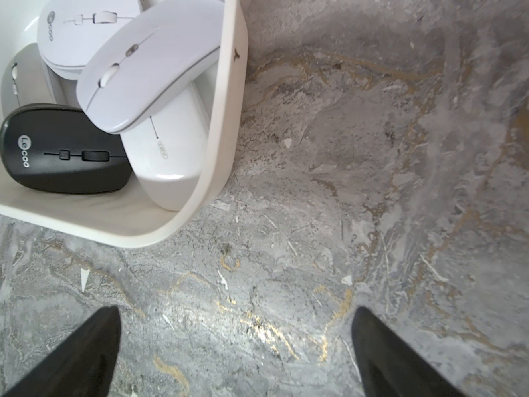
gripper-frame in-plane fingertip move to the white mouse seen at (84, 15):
Left by 11.0 centimetres, up by 9.3 centimetres.
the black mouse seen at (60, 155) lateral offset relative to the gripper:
Left by 12.3 centimetres.
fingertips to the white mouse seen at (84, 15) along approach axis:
15.4 centimetres.
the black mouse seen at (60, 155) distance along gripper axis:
10.7 centimetres.
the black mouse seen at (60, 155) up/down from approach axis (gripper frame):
Up by 1.2 centimetres.
